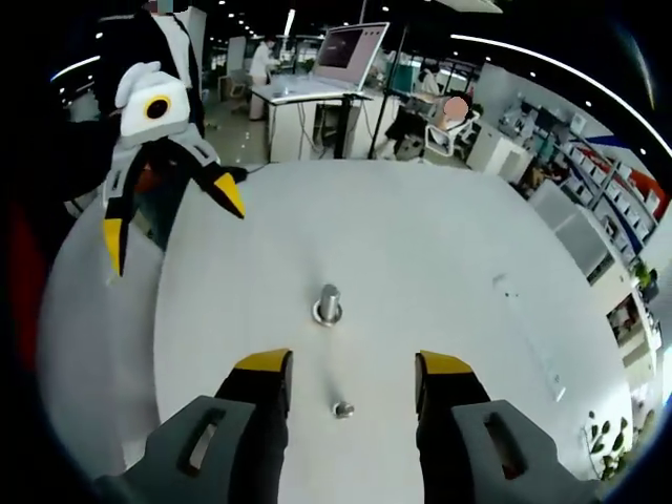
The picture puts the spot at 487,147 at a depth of 230 centimeters.
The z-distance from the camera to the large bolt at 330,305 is 24 centimeters.
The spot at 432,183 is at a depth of 58 centimeters.
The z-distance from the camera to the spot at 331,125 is 254 centimeters.
